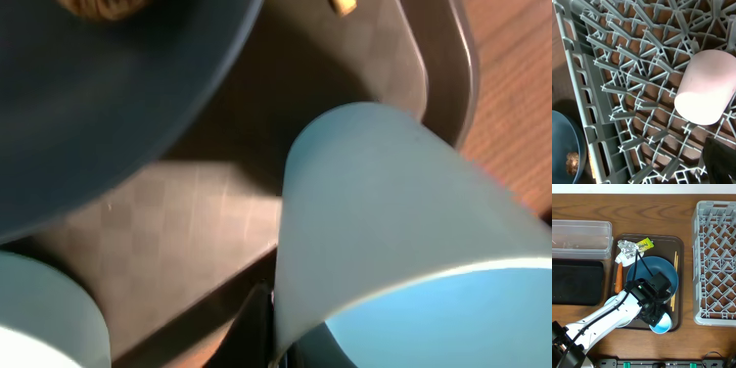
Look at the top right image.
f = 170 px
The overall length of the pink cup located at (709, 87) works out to 4.1 in.
